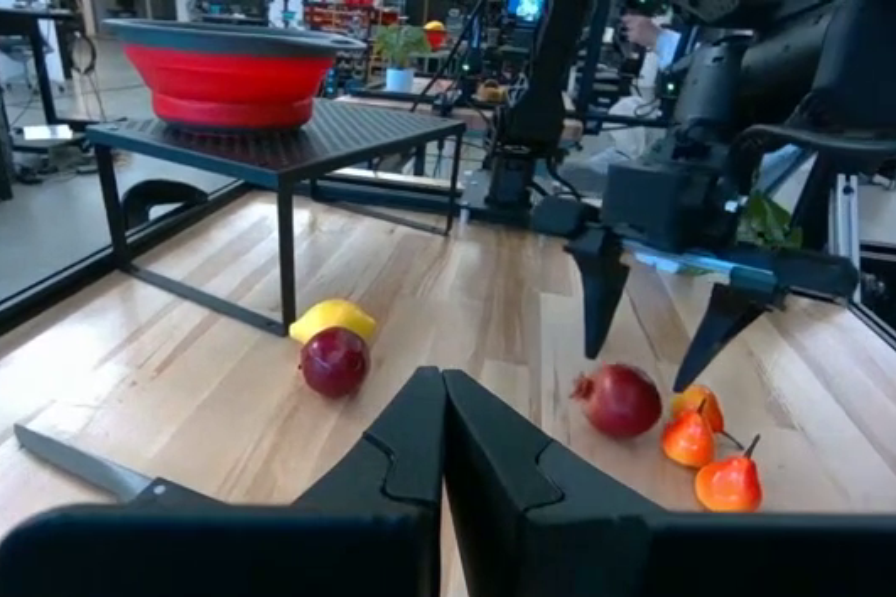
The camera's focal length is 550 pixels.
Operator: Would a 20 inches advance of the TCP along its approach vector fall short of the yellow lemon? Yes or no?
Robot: no
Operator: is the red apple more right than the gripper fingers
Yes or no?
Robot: no
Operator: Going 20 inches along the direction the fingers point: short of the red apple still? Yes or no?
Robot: no
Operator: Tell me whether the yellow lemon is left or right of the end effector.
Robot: left
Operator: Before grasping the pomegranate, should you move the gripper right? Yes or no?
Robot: yes
